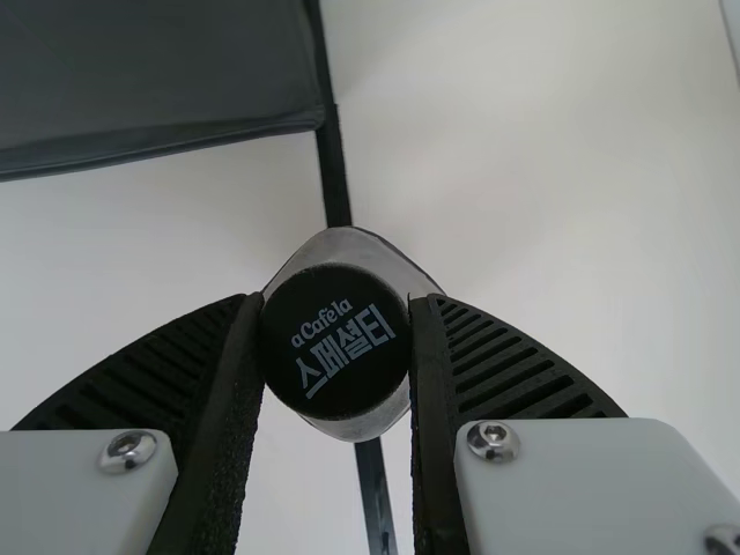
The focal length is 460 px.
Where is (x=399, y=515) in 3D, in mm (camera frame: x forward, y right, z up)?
(298, 19, -157)

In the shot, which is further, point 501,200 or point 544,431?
point 501,200

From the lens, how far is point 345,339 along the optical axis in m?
0.108

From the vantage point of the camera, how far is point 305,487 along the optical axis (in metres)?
0.301

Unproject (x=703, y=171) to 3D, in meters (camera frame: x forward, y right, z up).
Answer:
(0.330, 0.245, 0.078)

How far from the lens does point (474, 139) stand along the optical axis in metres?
0.333

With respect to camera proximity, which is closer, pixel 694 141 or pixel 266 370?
pixel 266 370

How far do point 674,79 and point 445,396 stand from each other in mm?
378

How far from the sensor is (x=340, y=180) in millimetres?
329

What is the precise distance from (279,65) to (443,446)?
0.249m

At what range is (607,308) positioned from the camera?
31.7cm

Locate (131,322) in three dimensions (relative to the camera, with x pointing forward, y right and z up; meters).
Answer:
(0.315, -0.167, -0.031)

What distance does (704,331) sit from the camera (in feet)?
1.036

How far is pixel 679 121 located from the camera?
33.5 cm

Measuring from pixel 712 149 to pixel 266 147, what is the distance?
0.330 meters

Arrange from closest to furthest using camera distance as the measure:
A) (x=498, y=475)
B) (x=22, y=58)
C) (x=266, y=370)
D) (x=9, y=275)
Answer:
1. (x=498, y=475)
2. (x=266, y=370)
3. (x=22, y=58)
4. (x=9, y=275)

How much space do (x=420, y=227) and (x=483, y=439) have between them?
0.884 feet

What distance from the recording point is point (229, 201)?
32.7 centimetres

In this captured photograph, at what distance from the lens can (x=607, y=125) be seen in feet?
1.097

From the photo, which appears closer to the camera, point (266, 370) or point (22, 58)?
point (266, 370)

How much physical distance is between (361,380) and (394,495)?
22.8 cm

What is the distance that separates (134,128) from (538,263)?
28.6cm

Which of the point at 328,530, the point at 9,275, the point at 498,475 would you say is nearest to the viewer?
the point at 498,475
